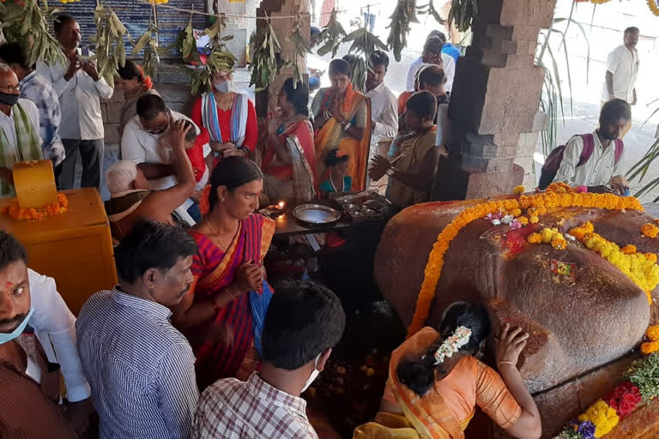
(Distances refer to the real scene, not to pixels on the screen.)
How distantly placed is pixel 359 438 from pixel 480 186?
98.4 inches

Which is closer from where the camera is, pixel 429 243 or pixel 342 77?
pixel 429 243

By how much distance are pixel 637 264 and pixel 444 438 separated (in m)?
1.53

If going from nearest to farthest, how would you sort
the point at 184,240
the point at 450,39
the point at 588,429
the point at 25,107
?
the point at 184,240, the point at 588,429, the point at 25,107, the point at 450,39

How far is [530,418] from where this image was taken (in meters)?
2.41

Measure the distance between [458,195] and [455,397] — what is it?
2.29 meters

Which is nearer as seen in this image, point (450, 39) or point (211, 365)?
point (211, 365)

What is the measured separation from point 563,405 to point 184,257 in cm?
204

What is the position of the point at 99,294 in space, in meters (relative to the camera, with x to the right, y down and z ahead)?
(-0.90, 0.29, 2.05)

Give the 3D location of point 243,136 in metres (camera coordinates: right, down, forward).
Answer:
(-0.87, -0.83, 5.26)

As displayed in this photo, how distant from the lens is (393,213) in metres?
4.38

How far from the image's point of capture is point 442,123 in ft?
14.4

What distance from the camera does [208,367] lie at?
2.92 meters

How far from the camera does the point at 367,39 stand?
3.60 meters

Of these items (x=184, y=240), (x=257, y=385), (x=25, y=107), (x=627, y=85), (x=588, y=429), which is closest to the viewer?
(x=257, y=385)

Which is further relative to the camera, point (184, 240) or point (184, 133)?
point (184, 133)

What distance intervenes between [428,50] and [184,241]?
5.91 m

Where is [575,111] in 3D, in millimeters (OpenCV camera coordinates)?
(5808, -2564, 12375)

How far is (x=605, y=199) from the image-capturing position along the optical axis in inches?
132

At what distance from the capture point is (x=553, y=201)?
132 inches

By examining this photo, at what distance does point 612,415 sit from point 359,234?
232 cm

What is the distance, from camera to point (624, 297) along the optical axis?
8.45 ft

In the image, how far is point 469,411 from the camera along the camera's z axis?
7.80 feet
